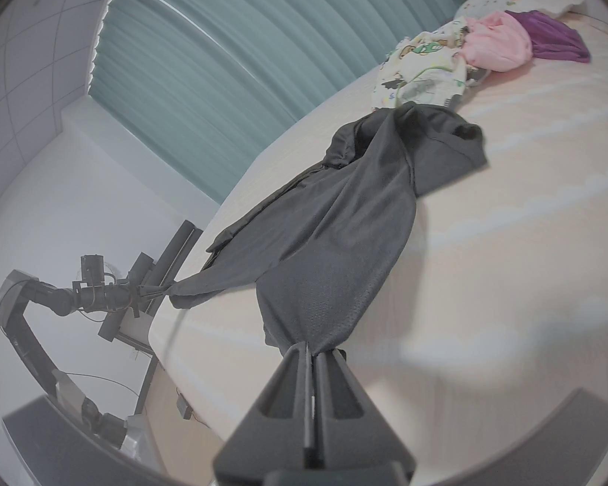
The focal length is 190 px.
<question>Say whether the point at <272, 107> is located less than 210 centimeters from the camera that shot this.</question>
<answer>yes</answer>
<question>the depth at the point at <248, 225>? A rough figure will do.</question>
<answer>43 centimeters</answer>
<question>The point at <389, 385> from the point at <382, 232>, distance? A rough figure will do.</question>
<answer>10 centimeters</answer>
